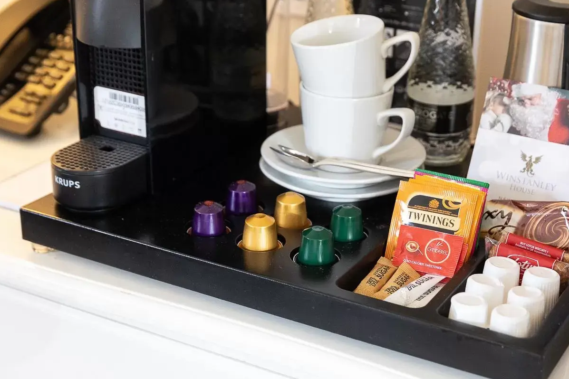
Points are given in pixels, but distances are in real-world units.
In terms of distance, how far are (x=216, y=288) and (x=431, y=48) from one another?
408mm

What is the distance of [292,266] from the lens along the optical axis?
696mm

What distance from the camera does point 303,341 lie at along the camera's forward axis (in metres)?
0.66

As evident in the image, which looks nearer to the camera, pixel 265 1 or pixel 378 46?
pixel 378 46

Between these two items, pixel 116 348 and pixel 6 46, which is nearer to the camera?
pixel 116 348

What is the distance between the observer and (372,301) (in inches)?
25.1

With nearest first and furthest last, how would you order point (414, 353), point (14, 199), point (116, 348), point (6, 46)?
point (414, 353) → point (116, 348) → point (14, 199) → point (6, 46)

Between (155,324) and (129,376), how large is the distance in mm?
84

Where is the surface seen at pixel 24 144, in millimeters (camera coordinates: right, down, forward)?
(-354, -62, 1079)

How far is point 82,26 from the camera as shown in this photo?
0.80 m

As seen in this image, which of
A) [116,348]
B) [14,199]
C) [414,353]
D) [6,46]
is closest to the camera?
[414,353]

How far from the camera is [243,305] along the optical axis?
2.29 ft

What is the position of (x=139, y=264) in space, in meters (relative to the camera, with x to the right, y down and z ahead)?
(-0.14, 0.07, 0.74)

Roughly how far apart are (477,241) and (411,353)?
156 mm

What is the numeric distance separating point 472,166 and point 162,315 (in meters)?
0.34

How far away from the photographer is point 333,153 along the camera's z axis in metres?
0.85

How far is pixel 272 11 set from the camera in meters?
1.12

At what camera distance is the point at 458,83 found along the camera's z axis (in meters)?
0.92

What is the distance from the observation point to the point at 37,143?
3.54 ft

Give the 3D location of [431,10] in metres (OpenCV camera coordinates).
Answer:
(0.17, -0.21, 0.91)

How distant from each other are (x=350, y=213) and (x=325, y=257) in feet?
0.20

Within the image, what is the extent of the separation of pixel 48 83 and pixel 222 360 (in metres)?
0.58
